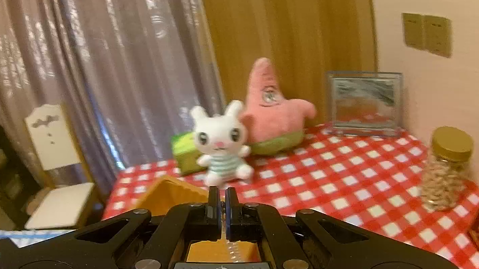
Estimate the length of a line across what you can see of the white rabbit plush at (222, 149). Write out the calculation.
Real span: about 15.3 cm
Endpoints: (217, 115), (227, 180)
Span in pixels = sqrt((227 - 217)^2 + (180 - 115)^2) = 66 px
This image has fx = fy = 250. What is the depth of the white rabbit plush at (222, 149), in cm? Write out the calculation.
Depth = focal length * real span / span in pixels = 250 * 15.3 / 66 = 58.0 cm
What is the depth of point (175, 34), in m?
1.352
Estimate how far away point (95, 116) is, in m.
1.490
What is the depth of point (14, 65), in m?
1.283
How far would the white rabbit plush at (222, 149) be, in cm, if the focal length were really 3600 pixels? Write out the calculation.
Depth = focal length * real span / span in pixels = 3600 * 15.3 / 66 = 834.5 cm
